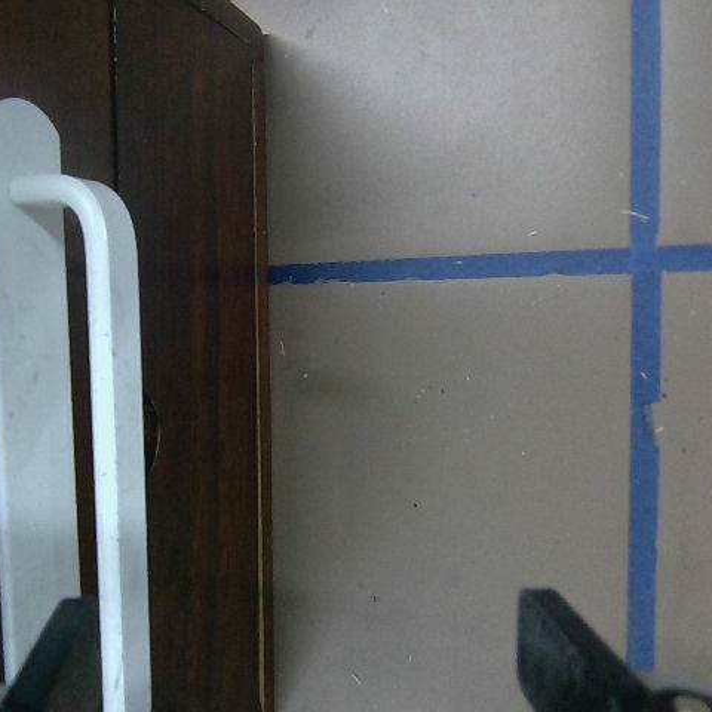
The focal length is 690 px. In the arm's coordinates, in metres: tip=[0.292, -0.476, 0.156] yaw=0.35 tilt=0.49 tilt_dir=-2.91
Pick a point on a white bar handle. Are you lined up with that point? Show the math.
White bar handle: at (22, 186)
Going straight down, the gripper lands at: (449, 475)
Error right in the image ≈ -0.073 m
Error up in the image ≈ 0.103 m
Image right, in the arm's axes = (cos(yaw), sin(yaw)) = (cos(0.35), sin(0.35)) = (0.939, 0.343)
Image up, in the arm's axes = (-sin(yaw), cos(yaw)) = (-0.343, 0.939)
Move = error right · image right + error up · image up = -0.073 · (0.939, 0.343) + 0.103 · (-0.343, 0.939) = (-0.104, 0.072) m
Target = tip + move = (0.292, -0.476) + (-0.104, 0.072) = (0.188, -0.404) m
Length of the move = √((-0.104)² + 0.072²) = 0.126 m
Lined up (within 0.02 m)? 0.126 ≥ 0.02, so no
